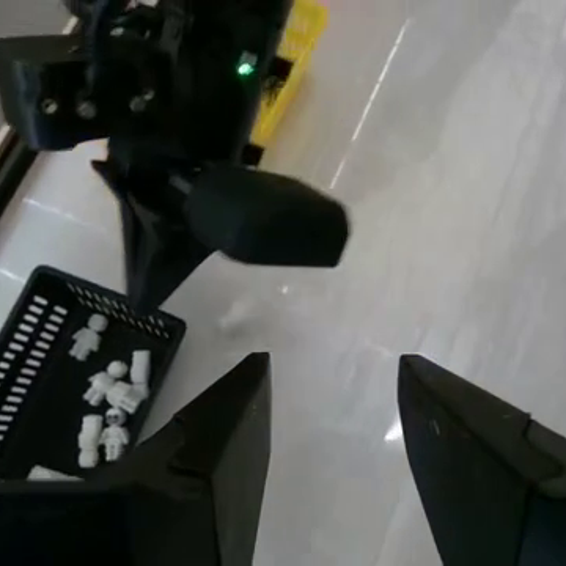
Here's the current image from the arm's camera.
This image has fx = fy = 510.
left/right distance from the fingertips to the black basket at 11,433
Left by 21 centimetres
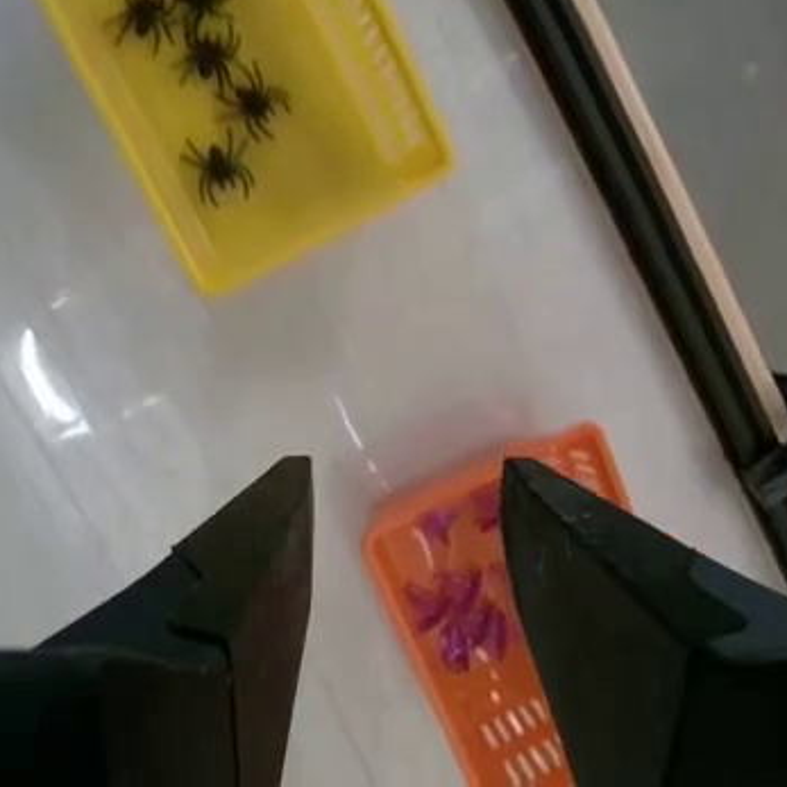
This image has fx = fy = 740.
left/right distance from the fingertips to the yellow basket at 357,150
Left by 1 centimetre
